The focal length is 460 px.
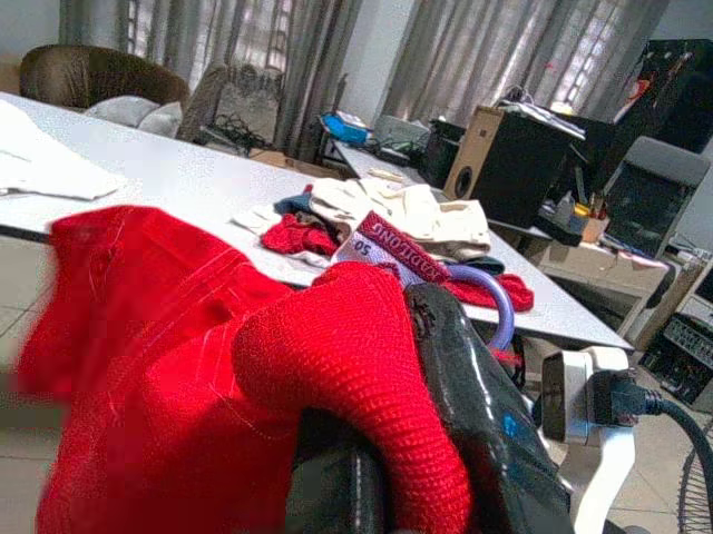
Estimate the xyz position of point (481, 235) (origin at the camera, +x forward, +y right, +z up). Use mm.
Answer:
(864, 240, 63)

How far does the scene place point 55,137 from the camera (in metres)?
0.888

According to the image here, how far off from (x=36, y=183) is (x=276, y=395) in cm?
76.1

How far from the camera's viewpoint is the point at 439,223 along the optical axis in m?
0.909

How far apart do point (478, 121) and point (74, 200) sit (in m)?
1.267

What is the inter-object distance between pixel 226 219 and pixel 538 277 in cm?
74.1

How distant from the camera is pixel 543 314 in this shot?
89.4 centimetres

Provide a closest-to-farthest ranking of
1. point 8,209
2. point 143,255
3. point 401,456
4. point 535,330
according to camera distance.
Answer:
point 401,456 < point 143,255 < point 8,209 < point 535,330

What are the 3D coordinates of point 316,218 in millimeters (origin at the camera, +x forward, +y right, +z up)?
(844, -76, 93)

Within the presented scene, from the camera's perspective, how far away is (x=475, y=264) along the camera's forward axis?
2.764 ft

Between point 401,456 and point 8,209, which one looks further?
point 8,209

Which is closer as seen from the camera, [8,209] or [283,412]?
[283,412]

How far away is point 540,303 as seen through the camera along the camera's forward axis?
0.943 metres

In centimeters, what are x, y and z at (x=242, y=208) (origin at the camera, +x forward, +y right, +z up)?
(88.0, -22.6, 11.7)

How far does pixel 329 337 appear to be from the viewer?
61 millimetres

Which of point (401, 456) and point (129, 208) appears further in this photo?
point (129, 208)

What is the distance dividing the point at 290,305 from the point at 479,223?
869mm

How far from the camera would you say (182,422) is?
0.113 metres

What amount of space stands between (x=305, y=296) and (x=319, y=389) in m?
0.015

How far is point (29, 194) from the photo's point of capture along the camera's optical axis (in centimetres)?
64.9

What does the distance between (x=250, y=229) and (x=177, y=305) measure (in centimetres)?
61.5

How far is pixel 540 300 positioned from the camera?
95.0 cm

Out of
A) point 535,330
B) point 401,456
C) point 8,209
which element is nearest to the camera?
point 401,456
